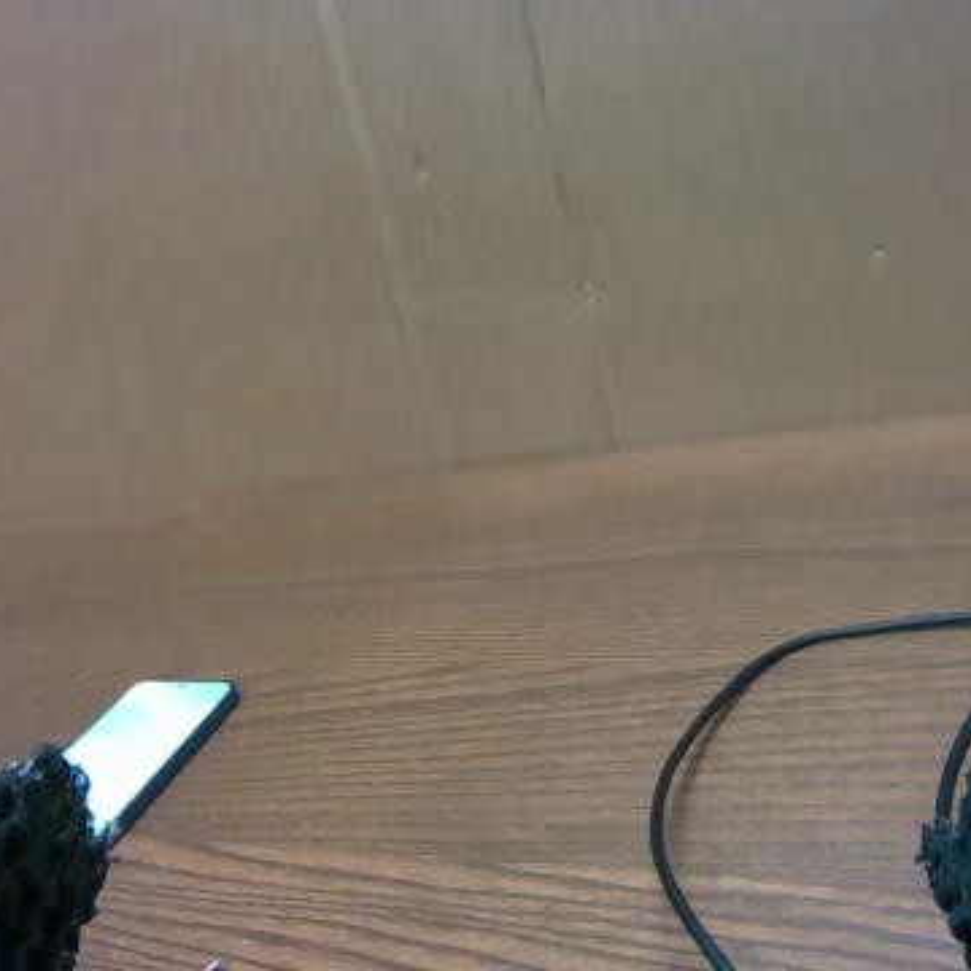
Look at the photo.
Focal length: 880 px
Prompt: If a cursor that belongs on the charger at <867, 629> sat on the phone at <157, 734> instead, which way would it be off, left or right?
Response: left

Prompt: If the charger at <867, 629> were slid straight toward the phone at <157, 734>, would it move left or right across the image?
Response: left

